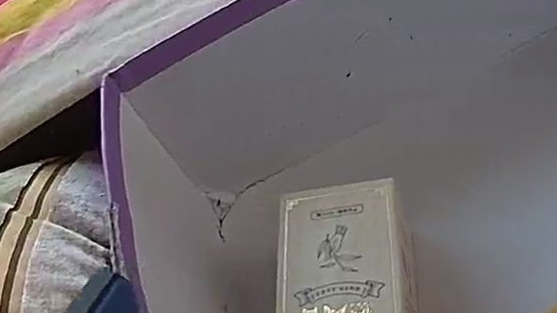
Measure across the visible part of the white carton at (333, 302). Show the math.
Physical span: about 5.4 cm
Endpoints: (275, 301), (414, 305)
Span in pixels = sqrt((414 - 275)^2 + (305 - 301)^2) = 139 px
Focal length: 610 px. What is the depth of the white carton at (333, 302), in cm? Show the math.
Depth = focal length * physical span / span in pixels = 610 * 5.4 / 139 = 23.7 cm
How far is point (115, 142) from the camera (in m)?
0.224
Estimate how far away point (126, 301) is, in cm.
10.6
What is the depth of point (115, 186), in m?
0.205
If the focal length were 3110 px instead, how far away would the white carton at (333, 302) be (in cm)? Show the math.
Depth = focal length * physical span / span in pixels = 3110 * 5.4 / 139 = 120.8 cm
